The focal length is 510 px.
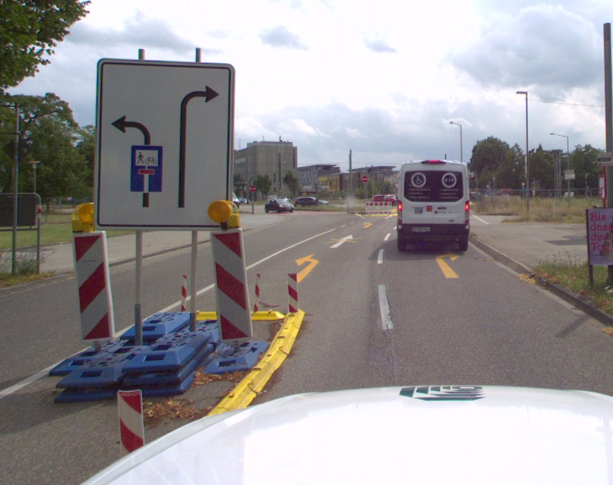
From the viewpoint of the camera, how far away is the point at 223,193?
5.29 metres

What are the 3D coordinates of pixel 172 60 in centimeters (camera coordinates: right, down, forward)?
(-131, -189, 567)

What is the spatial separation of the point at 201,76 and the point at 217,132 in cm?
57

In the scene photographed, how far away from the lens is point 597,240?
6803 mm

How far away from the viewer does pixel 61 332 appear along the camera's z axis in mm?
7329

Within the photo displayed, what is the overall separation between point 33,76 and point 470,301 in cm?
909

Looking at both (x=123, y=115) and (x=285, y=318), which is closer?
(x=123, y=115)

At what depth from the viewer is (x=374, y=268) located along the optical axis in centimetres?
1098

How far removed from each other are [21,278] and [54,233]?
41.0ft

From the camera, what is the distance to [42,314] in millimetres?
8620

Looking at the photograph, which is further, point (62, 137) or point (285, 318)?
point (62, 137)

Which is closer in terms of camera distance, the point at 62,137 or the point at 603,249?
the point at 603,249

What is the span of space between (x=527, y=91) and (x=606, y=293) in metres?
23.1

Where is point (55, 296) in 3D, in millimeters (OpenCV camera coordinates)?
(-4004, 846, 10116)

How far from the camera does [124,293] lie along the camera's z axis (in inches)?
396

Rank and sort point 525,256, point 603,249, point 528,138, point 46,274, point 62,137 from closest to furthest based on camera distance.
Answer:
point 603,249 < point 525,256 < point 46,274 < point 528,138 < point 62,137

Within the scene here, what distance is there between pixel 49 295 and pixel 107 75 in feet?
20.3

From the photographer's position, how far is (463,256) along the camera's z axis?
12393mm

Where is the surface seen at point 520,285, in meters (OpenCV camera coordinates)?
(3.67, 0.76, 8.13)

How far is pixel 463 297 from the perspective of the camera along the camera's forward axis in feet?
24.5

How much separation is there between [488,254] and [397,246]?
3.27 meters

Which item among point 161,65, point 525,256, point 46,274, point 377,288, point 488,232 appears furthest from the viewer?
point 488,232

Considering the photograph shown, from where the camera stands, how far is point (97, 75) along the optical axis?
5.35 meters
